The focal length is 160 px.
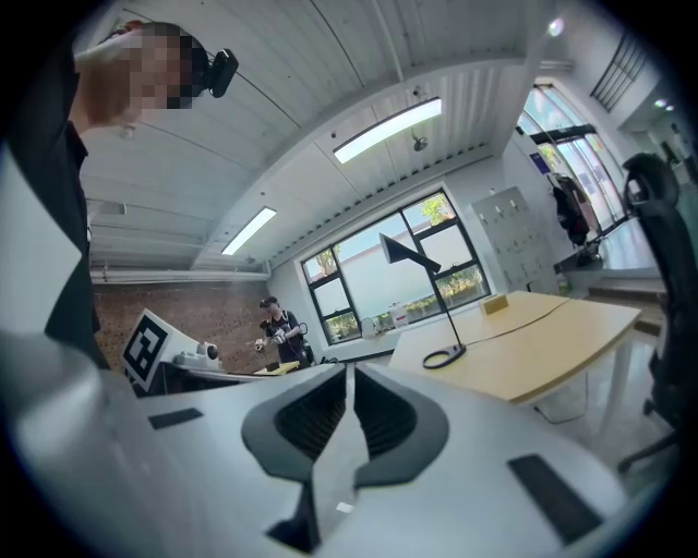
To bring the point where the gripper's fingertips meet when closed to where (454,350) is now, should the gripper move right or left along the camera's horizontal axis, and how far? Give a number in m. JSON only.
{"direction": "right", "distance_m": 0.442}

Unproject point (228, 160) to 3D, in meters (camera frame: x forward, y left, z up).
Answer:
(1.206, 1.263, 1.257)

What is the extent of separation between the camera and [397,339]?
2.817m

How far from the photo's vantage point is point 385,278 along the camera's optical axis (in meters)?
3.166

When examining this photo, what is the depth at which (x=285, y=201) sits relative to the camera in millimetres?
2173

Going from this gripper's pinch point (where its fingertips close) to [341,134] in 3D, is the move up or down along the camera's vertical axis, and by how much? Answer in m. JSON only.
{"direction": "up", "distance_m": 1.680}

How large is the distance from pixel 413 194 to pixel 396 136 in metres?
1.188

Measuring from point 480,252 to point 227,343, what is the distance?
15.881ft

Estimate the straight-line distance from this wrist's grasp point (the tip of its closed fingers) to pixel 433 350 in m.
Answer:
0.800

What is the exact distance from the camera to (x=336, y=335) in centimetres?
360.5

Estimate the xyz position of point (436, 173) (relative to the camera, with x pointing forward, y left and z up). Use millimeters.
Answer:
(2363, -1476, 1916)

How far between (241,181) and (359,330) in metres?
3.226

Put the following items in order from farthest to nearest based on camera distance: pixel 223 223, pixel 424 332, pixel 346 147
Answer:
pixel 223 223 → pixel 346 147 → pixel 424 332

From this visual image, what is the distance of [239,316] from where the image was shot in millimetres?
3054

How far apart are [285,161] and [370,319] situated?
2.787 meters

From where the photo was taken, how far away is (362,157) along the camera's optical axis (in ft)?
6.087

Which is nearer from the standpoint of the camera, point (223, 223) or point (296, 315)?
point (223, 223)

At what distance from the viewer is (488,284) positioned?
2.378 meters

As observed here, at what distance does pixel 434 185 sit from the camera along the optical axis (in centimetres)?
251.7

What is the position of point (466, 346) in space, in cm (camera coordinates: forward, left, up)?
(61.9, -50.8, -27.9)

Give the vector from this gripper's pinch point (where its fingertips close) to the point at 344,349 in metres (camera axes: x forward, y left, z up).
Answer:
(3.129, 0.158, -1.304)

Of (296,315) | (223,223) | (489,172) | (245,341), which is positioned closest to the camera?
(223,223)

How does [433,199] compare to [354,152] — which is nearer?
[354,152]

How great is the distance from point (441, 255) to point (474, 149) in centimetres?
210.3

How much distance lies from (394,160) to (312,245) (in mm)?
2284

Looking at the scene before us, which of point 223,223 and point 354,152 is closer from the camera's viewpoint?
point 354,152

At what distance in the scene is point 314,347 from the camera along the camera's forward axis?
351.1 centimetres
